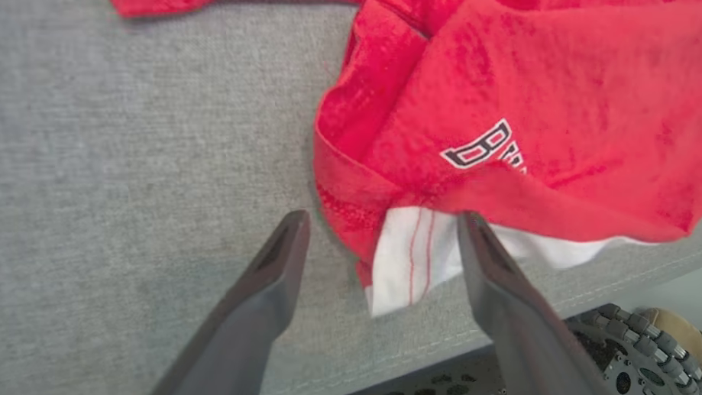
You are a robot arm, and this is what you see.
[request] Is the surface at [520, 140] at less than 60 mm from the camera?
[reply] No
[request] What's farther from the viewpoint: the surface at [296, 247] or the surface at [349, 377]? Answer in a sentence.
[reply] The surface at [349, 377] sits farther back.
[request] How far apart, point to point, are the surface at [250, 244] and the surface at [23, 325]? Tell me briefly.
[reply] About 66 mm, straight-line.
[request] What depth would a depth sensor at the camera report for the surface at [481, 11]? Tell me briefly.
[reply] About 115 mm.
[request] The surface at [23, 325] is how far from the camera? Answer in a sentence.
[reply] It's roughly 107 mm from the lens.
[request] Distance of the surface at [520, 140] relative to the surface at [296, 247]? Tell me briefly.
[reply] Roughly 92 mm.
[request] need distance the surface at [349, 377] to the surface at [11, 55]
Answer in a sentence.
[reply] It comes to 147 mm.
